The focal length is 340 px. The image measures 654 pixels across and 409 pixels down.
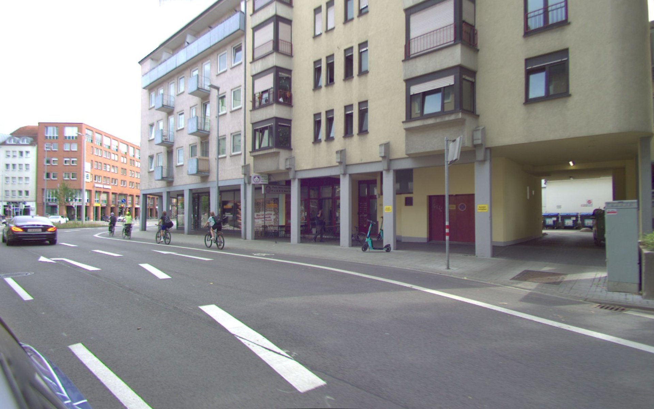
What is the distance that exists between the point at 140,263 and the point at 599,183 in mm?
34854

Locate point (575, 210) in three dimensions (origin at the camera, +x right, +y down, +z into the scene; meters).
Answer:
(22.46, 0.58, 30.11)

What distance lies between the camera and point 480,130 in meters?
11.4

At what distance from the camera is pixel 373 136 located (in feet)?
48.2

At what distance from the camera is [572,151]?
39.9ft

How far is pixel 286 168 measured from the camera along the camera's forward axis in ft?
57.9

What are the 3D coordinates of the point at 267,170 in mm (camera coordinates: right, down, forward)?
(-2915, -1720, 18256)

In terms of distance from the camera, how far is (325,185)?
21.2 metres

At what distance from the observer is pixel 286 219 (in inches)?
892

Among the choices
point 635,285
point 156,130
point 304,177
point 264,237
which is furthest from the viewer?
point 156,130

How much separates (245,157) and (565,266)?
16.7 meters

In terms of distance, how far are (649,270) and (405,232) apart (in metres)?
10.0

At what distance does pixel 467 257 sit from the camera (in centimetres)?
1195

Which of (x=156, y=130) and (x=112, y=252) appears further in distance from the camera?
(x=156, y=130)

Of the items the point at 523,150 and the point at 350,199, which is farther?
the point at 350,199

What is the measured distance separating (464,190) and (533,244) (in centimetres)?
411

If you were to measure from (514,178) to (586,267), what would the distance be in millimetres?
5569

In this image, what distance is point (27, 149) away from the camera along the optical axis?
255 ft

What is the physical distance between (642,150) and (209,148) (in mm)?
22234

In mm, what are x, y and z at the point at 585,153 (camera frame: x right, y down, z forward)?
(9742, -1802, 12547)

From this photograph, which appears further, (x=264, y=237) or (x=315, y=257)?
(x=264, y=237)

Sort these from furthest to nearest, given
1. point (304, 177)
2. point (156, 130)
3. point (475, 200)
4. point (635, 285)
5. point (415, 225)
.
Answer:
point (156, 130), point (304, 177), point (415, 225), point (475, 200), point (635, 285)

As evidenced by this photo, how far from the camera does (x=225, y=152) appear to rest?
22383mm
